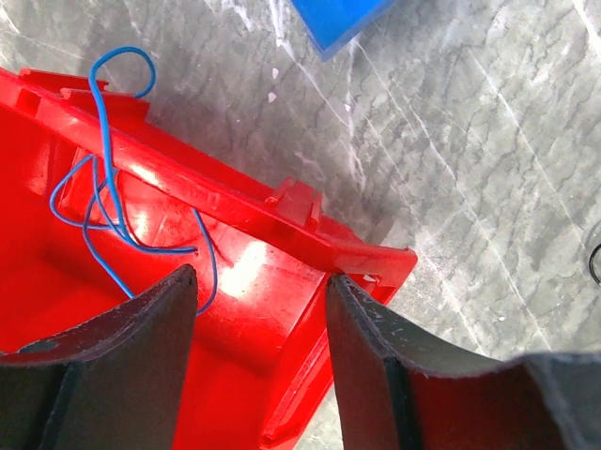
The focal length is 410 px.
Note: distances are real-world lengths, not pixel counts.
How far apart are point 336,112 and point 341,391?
0.13m

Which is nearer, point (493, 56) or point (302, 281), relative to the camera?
point (493, 56)

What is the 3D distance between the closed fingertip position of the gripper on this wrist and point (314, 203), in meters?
0.04

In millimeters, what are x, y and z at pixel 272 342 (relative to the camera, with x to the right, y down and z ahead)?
(-15, 64, 220)

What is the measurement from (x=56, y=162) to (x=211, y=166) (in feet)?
0.26

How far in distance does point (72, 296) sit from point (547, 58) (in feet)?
0.83

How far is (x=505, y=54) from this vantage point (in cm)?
17.8

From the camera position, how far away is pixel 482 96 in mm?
183

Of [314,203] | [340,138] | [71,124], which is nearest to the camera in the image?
[71,124]

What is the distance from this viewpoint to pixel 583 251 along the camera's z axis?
19.6 centimetres

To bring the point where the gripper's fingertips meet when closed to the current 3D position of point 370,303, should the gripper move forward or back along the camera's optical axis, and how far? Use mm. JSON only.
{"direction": "back", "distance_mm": 42}

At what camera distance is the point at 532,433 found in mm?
34

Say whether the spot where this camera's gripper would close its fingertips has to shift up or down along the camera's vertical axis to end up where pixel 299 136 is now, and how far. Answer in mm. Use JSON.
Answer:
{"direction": "up", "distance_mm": 61}

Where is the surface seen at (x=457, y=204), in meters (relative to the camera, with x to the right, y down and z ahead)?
(0.074, -0.010, 0.196)

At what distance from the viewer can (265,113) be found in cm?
19.2

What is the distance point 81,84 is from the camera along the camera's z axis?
0.15 meters

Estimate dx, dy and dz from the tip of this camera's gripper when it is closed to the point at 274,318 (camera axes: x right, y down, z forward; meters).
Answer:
(0.000, 0.032, 0.068)

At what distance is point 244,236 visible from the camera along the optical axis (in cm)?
20.6

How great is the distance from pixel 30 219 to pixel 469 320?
225 mm

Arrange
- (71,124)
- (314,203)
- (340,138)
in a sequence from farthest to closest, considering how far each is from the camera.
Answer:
(340,138), (314,203), (71,124)

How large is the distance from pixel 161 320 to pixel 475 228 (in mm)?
156

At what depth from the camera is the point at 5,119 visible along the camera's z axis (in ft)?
0.48

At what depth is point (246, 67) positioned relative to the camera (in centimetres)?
18.8

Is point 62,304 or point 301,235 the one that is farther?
point 62,304

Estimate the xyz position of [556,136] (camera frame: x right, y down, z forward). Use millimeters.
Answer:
(113, -39, 185)

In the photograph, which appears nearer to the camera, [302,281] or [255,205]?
[255,205]

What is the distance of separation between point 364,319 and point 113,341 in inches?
2.15
